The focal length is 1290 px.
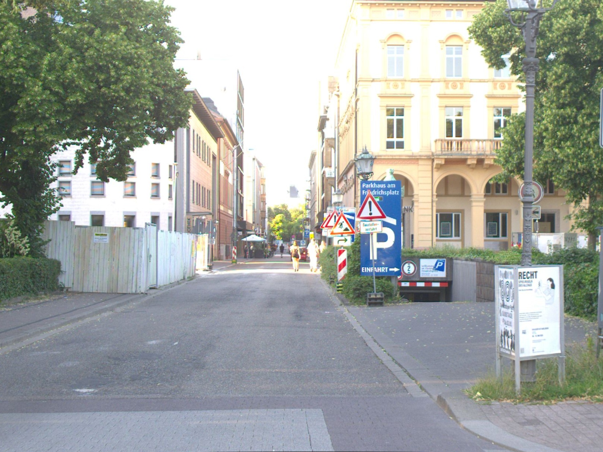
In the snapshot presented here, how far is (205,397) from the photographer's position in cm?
1385

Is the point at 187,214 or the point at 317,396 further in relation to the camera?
the point at 187,214

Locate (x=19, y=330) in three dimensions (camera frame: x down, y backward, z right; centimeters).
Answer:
(186, -2329, -508)

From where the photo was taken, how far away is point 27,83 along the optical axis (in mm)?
33029

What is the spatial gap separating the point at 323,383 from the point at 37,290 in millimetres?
20093

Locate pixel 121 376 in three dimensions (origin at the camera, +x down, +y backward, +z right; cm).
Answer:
(187, -1619, -225)

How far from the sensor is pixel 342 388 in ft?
48.6

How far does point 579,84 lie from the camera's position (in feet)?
150

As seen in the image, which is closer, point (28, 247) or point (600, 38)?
point (28, 247)

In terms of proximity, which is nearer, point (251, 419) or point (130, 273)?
point (251, 419)

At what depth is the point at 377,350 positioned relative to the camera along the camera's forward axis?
67.6 feet

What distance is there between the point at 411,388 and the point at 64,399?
13.0 feet

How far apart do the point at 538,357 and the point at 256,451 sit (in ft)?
11.9

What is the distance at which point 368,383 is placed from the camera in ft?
50.5

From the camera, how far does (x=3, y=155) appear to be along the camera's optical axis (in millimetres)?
37995

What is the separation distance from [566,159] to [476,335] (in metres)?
23.6

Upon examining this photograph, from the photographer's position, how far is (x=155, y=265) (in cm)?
4005

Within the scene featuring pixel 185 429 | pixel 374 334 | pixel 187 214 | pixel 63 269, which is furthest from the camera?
pixel 187 214

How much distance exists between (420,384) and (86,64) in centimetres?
2075

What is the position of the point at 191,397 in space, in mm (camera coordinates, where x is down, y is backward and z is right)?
(1843, -13933, -1186)

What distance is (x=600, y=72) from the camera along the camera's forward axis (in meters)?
46.5

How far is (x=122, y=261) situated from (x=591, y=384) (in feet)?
90.7

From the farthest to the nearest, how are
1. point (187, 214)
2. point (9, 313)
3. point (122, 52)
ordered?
point (187, 214)
point (122, 52)
point (9, 313)
